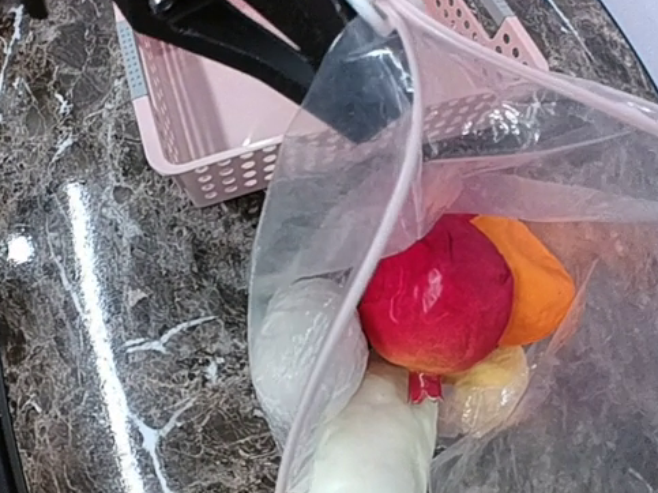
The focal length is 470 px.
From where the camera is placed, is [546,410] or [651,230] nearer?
[546,410]

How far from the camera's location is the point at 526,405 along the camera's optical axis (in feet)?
1.059

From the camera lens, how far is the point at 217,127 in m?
0.360

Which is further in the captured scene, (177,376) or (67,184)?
(67,184)

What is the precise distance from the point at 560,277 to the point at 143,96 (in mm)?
270

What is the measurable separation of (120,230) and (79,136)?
10.0cm

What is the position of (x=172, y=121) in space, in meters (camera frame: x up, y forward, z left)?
(0.099, 0.344, 0.121)

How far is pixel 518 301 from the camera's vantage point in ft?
0.720

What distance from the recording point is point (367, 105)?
3.48 inches

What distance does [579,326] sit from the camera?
1.131 ft

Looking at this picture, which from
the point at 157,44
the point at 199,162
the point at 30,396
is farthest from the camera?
the point at 157,44

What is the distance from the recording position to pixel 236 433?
298 millimetres

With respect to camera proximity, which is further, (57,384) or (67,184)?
(67,184)

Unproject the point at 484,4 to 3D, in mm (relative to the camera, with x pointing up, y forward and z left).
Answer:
(201, 342, -133)

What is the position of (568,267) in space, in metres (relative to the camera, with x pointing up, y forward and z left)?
(-0.015, 0.358, -0.202)

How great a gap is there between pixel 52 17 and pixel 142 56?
8.14 inches

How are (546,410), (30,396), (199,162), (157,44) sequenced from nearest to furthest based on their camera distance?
(199,162)
(30,396)
(546,410)
(157,44)

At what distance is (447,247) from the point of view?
185 millimetres

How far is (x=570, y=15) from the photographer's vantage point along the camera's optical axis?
1.482ft

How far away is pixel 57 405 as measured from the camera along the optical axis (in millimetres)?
288

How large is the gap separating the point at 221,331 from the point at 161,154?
130 millimetres

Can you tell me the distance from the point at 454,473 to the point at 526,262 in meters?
0.174

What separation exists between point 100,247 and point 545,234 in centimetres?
35.8
